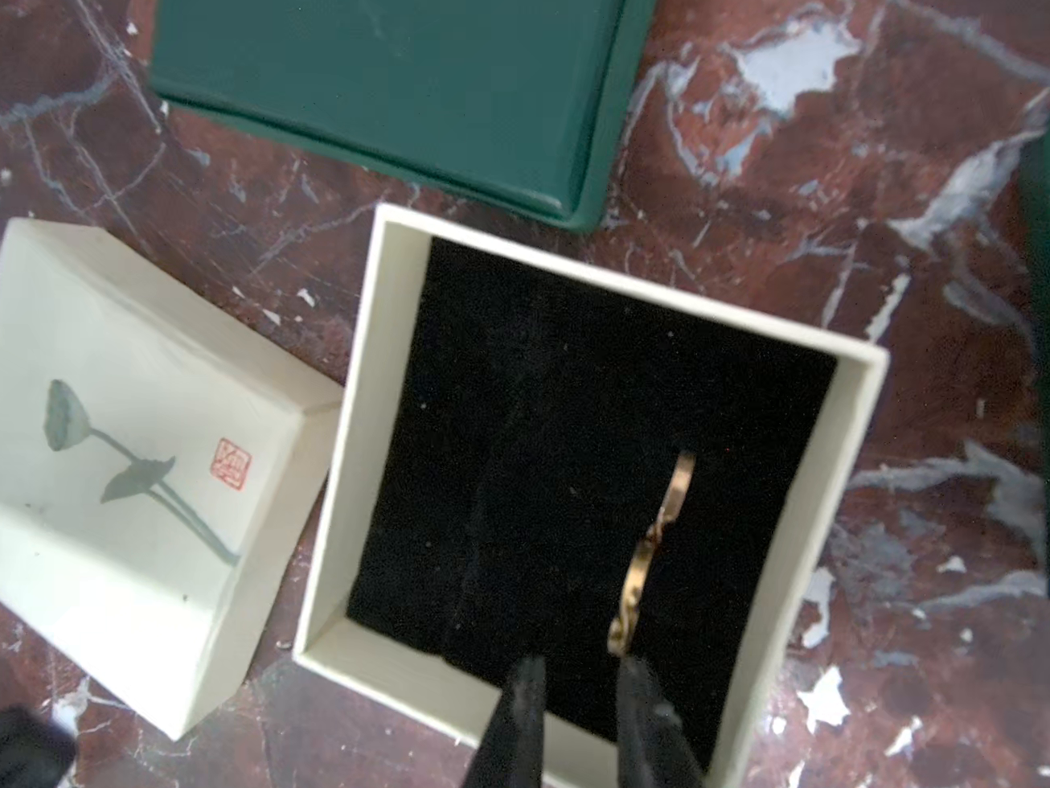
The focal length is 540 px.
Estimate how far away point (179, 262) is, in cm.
14.4
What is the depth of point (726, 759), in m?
0.092
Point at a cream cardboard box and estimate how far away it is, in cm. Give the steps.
Location: (141, 437)
Edges: (18, 614), (218, 309)
Span in the image = √((218 − 18)² + (614 − 309)²) = 365 px
Physical span ≈ 9.0 cm
Distance = focal length × physical span / span in the image = 540 × 9.0 / 365 = 13.3 cm
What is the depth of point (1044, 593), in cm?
10.7
